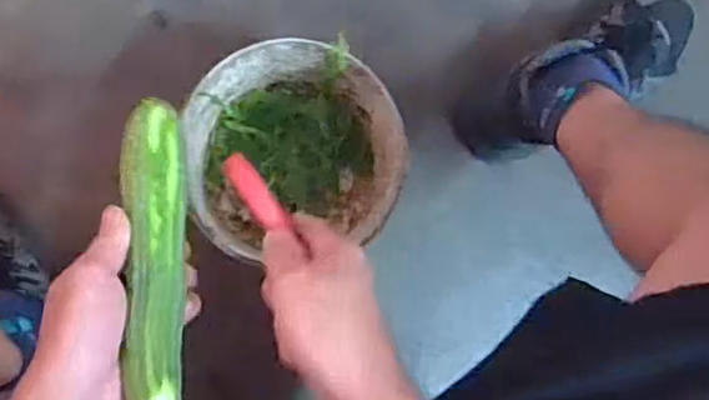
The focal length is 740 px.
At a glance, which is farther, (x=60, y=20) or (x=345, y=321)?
(x=60, y=20)

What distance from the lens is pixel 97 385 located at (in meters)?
0.41

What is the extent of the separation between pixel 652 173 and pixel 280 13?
45.0 centimetres

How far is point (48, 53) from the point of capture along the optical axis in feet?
2.60

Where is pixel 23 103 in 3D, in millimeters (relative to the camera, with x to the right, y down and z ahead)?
(-354, -103, 791)

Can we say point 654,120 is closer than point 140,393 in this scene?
No

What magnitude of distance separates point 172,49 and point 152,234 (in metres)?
0.40

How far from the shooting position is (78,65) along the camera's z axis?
31.46 inches

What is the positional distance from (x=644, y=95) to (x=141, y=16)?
1.858 ft

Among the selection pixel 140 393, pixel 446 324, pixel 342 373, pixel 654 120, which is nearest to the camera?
pixel 342 373

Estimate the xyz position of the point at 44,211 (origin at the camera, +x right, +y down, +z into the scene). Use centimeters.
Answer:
(-33.4, 1.3, 79.7)

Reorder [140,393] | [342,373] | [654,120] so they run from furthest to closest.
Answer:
1. [654,120]
2. [140,393]
3. [342,373]

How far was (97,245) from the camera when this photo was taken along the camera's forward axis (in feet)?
1.49

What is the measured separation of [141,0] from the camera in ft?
2.64

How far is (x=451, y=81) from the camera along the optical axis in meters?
0.84

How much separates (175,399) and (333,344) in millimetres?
106

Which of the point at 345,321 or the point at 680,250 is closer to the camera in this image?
the point at 345,321

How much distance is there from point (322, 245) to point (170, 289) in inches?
3.91

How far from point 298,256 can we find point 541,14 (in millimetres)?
582

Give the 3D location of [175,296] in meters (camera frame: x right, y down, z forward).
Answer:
(-0.111, 0.060, 0.457)

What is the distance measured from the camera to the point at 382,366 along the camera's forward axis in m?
0.38

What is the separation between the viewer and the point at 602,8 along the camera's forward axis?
87.2 centimetres

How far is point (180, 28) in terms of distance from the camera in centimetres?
81.4
